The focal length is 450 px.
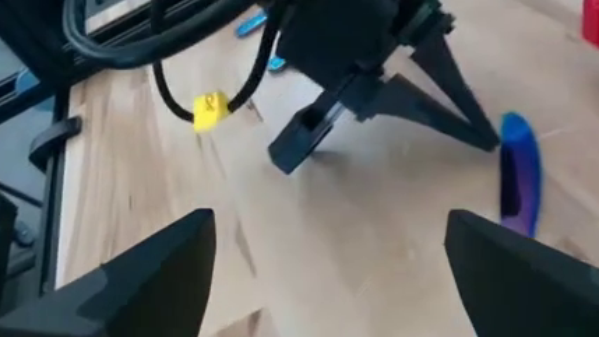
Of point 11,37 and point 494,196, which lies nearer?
point 494,196

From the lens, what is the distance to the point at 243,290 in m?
0.265

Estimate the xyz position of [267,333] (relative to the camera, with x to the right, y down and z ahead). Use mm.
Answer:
(-17, 87, 242)

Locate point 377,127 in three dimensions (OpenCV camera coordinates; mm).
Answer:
(54, -28, 314)

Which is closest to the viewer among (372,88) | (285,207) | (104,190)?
(372,88)

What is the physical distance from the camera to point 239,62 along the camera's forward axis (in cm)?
43.2

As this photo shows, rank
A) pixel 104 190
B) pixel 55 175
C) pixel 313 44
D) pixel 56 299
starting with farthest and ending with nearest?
pixel 55 175
pixel 104 190
pixel 313 44
pixel 56 299

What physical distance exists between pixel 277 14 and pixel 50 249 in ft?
0.863

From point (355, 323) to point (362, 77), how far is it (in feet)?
0.420

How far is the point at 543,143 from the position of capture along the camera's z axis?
0.261m

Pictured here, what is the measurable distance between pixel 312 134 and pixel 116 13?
0.490 metres

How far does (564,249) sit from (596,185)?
4.3 cm

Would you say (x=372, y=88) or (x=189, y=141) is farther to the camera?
(x=189, y=141)

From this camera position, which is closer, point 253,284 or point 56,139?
point 253,284

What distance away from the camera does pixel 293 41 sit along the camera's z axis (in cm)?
20.4

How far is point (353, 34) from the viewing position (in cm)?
19.9

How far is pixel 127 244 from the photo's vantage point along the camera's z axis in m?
0.322

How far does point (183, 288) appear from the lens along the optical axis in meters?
0.083

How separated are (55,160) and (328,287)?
322 millimetres

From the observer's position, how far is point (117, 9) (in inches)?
25.20

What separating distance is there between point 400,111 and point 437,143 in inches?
1.81

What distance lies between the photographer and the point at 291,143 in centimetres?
26.5

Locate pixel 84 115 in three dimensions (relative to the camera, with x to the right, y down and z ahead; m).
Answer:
(-0.226, -0.056, 0.470)
